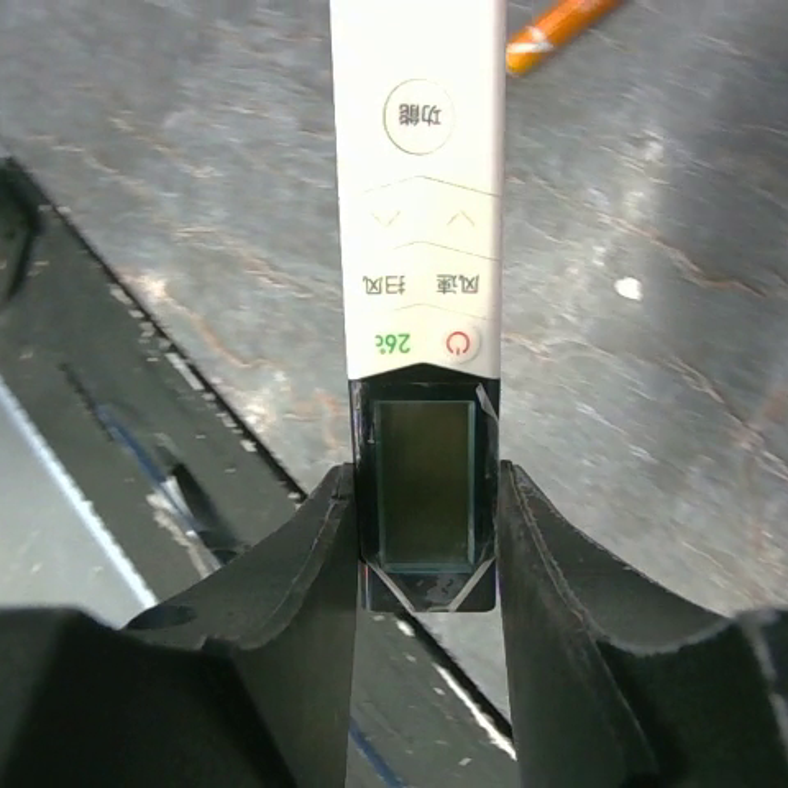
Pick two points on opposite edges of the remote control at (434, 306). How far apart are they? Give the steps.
Real span ≈ 2.8 cm
Endpoints: (345, 306), (499, 306)
Span in the image = 499 - 345 = 154 px
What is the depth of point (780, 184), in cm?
19.2
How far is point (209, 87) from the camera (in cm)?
30.5
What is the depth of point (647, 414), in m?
0.220
